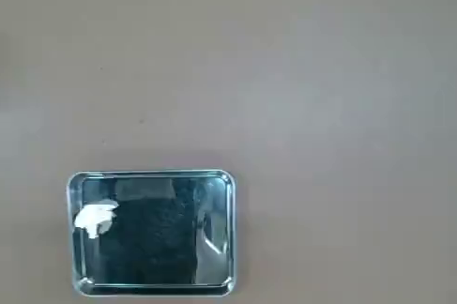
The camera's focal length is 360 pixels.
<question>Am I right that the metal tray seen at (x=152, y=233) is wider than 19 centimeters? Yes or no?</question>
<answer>Yes.</answer>
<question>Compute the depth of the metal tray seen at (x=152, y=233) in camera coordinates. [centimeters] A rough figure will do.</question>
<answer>59</answer>
